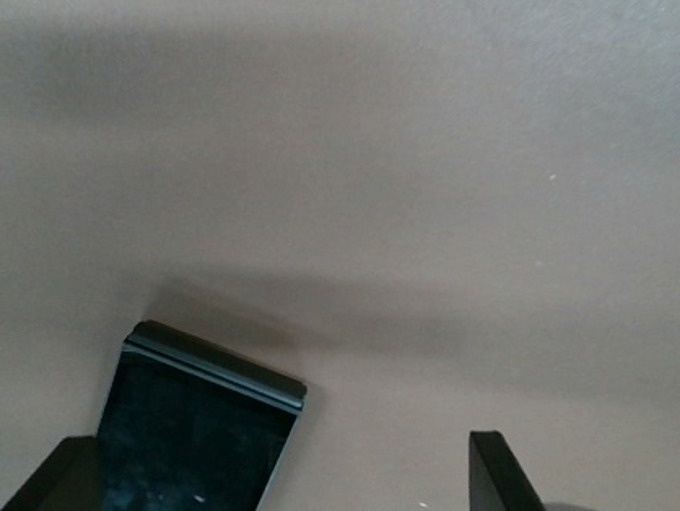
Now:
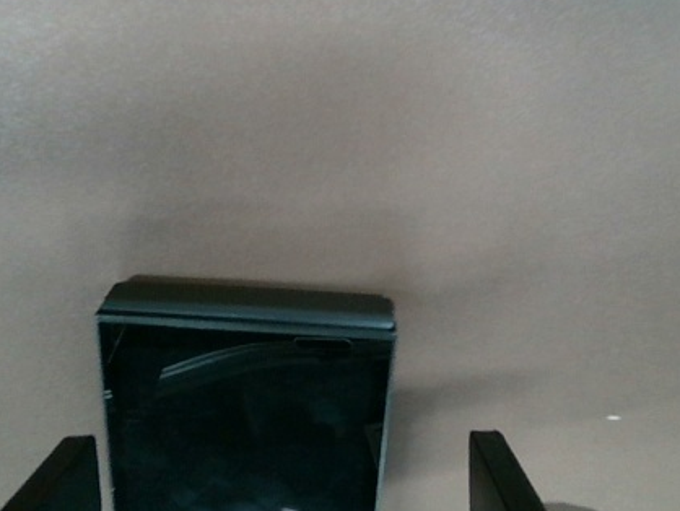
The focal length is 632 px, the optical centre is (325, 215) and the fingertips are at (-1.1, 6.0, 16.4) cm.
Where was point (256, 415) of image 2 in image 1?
[199, 432]
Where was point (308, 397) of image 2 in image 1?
[235, 432]
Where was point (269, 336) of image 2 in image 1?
[224, 388]
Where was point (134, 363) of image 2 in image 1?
[134, 378]
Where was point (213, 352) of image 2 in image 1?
[187, 386]
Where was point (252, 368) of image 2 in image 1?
[207, 403]
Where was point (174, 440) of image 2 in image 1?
[143, 431]
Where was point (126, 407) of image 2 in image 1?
[120, 402]
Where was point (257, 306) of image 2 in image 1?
[225, 368]
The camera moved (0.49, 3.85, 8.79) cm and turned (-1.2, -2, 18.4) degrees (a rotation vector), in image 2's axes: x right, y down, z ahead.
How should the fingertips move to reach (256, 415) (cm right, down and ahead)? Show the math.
Match in image 1: (199, 432)
Lens distortion: small
Corrected for the turn = (199, 432) rotated by (1.2, 2, -18.4) degrees = (294, 441)
Shift in x = 294 - 256 = 38 px
Pixels from centre = 294 - 325 = -31 px
Depth = (focal length × move right - pixels from centre × move ahead) / shift = (632 × 0.49 - (-31) × 8.79) / 38 = (309.68 - (-272.49)) / 38 = 582.17 / 38 = 15.3 cm
Right of the camera = (x - centre x) × depth / focal length = (256 - 325) × 15.3 / 632 = -1.7 cm
Down from the camera = (y - centre y) × depth / focal length = (415 - 215) × 15.3 / 632 = 4.8 cm
From the fingertips = (right, down, depth) - fingertips = (-1.7, 4.8, 15.3) - (-1.1, 6.0, 16.4) = (-0.6, -1.2, -1.1) cm
Between the fingers? maybe
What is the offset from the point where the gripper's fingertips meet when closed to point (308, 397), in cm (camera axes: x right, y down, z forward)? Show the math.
Match in image 1: (235, 432)
Lens distortion: small
Corrected for the turn = (235, 432) rotated by (1.2, 2, -18.4) degrees = (328, 431)
Shift in y = 431 - 397 = 34 px
Pixels from centre = 431 - 215 = 216 px
Depth = (focal length × move down - pixels from centre × move ahead) / shift = (632 × 3.85 - 216 × 8.79) / 34 = (2433.2 - 1898.64) / 34 = 534.56 / 34 = 15.7 cm
Right of the camera = (x - centre x) × depth / focal length = (308 - 325) × 15.7 / 632 = -0.4 cm
Down from the camera = (y - centre y) × depth / focal length = (397 - 215) × 15.7 / 632 = 4.5 cm
From the fingertips = (right, down, depth) - fingertips = (-0.4, 4.5, 15.7) - (-1.1, 6.0, 16.4) = (0.7, -1.5, -0.7) cm
Between the fingers? maybe
